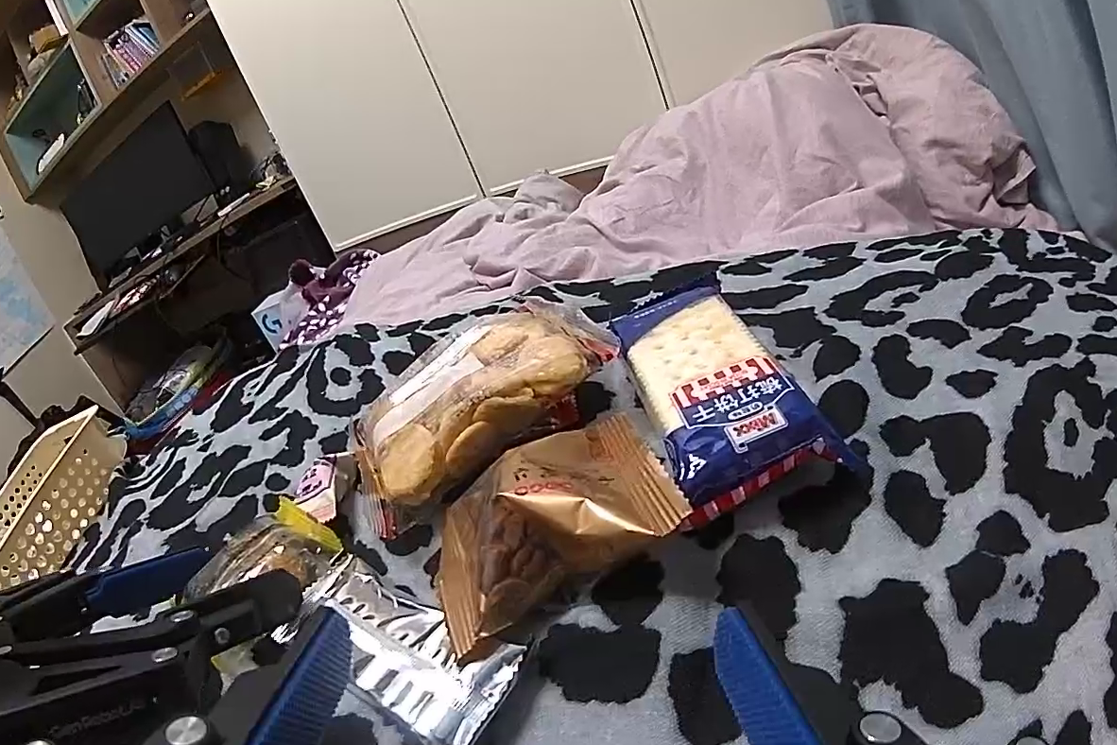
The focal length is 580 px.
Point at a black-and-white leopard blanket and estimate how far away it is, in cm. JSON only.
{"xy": [1010, 611], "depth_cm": 10.5}
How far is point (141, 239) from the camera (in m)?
1.70
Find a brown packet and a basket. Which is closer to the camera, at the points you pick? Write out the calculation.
Brown packet: at (570, 504), depth ≈ 14.8 cm
Basket: at (50, 500), depth ≈ 30.2 cm
Comparison: 14.8 < 30.2
Closer: brown packet
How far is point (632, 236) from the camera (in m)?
0.70
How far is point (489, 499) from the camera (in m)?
0.16
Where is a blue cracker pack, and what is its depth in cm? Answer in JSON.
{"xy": [732, 415], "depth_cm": 16.5}
